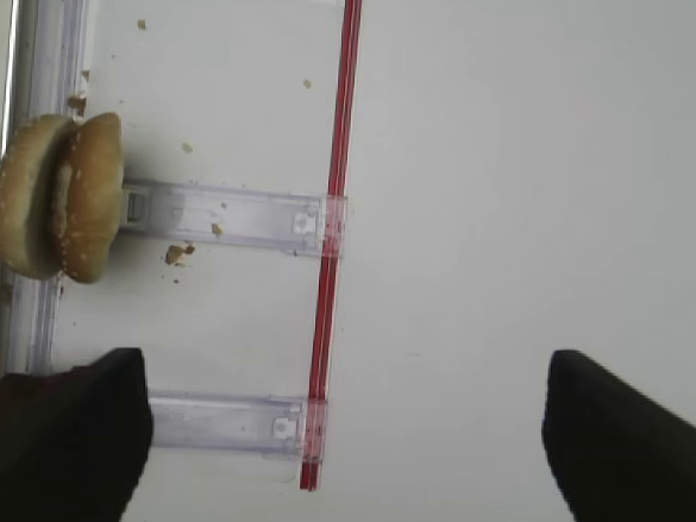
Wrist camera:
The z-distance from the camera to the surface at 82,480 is 10 cm.
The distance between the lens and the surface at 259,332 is 36 cm.
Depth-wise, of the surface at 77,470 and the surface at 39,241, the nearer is the surface at 77,470.
